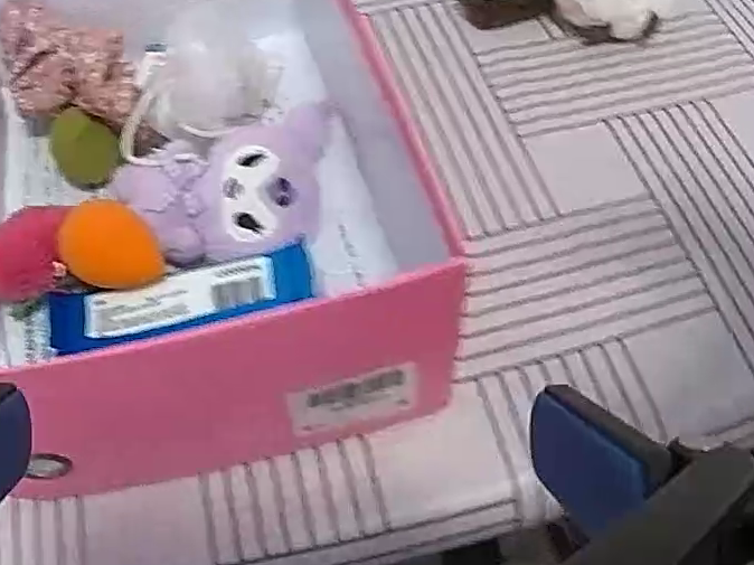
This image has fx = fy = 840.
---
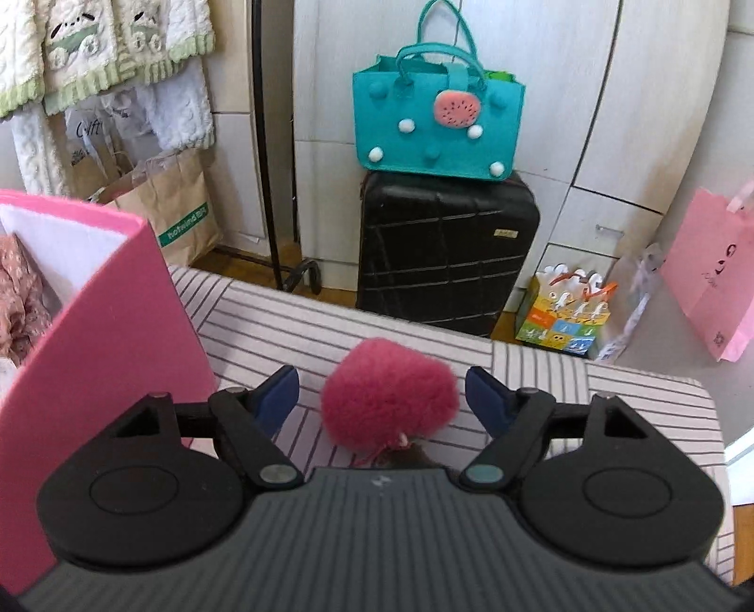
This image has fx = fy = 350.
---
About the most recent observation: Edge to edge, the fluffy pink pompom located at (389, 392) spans six centimetres.
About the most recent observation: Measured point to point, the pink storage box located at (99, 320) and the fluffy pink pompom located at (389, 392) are twelve centimetres apart.
